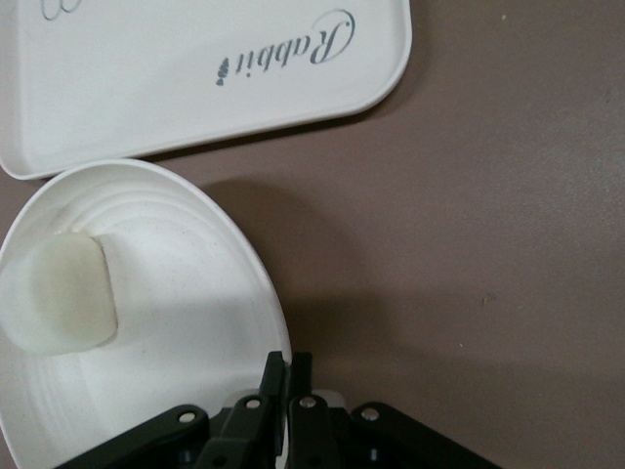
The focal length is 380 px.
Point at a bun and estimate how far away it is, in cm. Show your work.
Pixel: (57, 293)
Edges: (43, 239), (64, 353)
Apparent size = √((64 - 43)² + (353 - 239)²) = 116 px
Actual size ≈ 5.9 cm
Distance = focal length × actual size / apparent size = 380 × 5.9 / 116 = 19.3 cm
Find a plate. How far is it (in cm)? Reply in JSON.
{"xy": [185, 331], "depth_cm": 20.0}
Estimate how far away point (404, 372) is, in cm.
18.5
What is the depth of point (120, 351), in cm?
21.5
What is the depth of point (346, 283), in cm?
19.7
